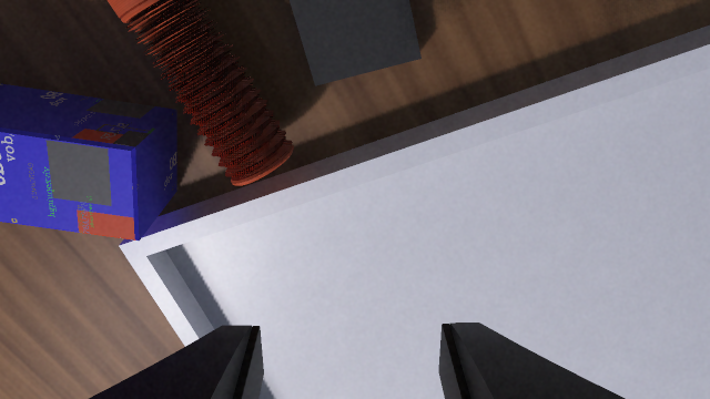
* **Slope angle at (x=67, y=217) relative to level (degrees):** 0
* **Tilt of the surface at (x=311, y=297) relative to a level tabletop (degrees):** 0
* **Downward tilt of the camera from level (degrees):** 64
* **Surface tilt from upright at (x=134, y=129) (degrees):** 0
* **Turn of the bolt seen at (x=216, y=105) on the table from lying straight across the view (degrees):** 62
